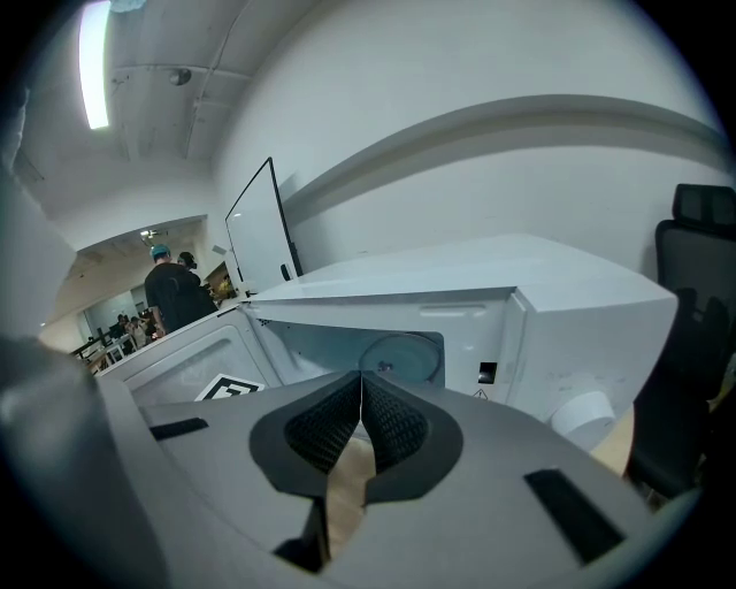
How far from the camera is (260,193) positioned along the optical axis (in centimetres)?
101.6

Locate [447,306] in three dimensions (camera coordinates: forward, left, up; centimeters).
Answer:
(10.7, -5.3, -1.0)

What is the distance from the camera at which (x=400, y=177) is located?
795mm

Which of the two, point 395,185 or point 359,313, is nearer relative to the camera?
point 359,313

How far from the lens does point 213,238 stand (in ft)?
8.296

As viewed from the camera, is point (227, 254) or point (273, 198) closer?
point (273, 198)

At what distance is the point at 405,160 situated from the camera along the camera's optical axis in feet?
2.448

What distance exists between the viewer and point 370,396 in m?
0.092

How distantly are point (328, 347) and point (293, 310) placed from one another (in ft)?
0.844

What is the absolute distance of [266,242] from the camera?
1.157 m

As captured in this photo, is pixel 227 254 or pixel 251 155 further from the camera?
pixel 227 254

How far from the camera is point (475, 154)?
0.570 m

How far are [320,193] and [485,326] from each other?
129.6cm

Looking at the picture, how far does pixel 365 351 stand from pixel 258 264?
1383mm

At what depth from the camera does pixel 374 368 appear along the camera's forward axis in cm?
35.1

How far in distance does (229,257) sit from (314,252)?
6.726ft

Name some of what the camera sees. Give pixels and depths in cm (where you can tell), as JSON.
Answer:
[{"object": "person", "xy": [174, 293]}, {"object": "pale disc", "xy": [403, 358], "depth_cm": 36.0}, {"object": "control knob", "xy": [581, 415]}]

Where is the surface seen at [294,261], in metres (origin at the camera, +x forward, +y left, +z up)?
(1.039, 0.454, 0.182)
